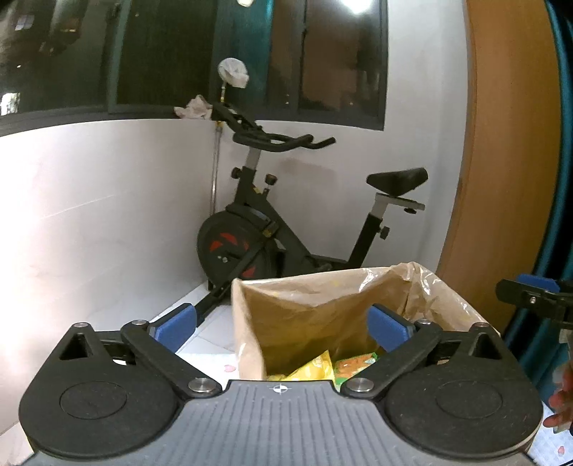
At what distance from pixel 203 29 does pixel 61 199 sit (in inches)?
49.80

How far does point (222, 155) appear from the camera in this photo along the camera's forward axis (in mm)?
1435

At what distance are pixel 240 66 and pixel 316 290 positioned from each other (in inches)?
56.52

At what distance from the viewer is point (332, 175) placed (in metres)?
1.224

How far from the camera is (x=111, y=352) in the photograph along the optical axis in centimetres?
8.0

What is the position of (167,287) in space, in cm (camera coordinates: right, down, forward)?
(-56.5, 22.5, 126.0)

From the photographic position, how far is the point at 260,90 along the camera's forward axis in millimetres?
1377

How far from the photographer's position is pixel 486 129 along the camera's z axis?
0.460m

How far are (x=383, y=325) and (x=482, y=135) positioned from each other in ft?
2.133

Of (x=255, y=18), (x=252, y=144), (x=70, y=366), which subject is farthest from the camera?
(x=255, y=18)

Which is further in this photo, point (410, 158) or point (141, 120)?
point (410, 158)

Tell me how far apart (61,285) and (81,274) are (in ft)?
0.330

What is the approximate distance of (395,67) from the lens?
930 millimetres

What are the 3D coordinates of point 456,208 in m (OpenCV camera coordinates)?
(0.462, -0.090, 0.581)

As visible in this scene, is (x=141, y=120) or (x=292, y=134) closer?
(x=141, y=120)

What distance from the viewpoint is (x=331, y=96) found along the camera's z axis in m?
1.190

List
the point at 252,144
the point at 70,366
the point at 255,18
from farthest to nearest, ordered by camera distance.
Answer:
the point at 255,18, the point at 252,144, the point at 70,366

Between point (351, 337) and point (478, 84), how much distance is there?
655 millimetres

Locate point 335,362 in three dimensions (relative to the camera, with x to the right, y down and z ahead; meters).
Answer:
(0.091, 0.194, 0.394)

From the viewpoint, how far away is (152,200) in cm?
107.7

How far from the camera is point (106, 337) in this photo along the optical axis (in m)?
0.079

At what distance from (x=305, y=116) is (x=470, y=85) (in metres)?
0.938

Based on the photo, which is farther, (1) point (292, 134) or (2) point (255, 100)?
(2) point (255, 100)
